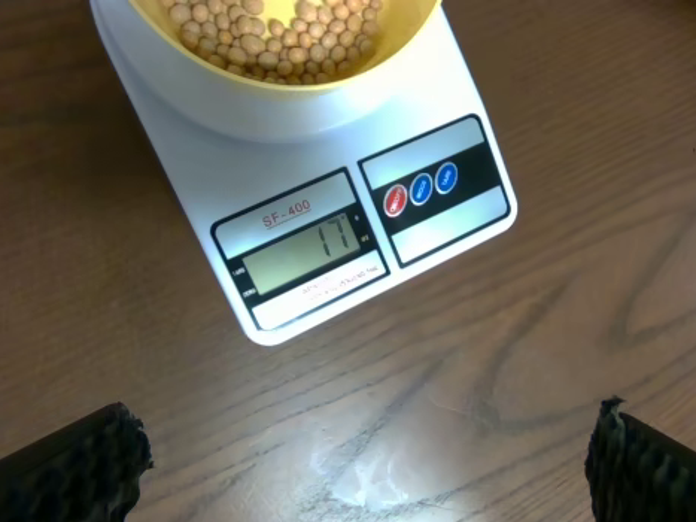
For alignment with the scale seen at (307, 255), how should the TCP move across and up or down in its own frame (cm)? left 2.8 cm, then down 2.0 cm
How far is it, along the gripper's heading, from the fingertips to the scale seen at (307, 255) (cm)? 13.2 cm
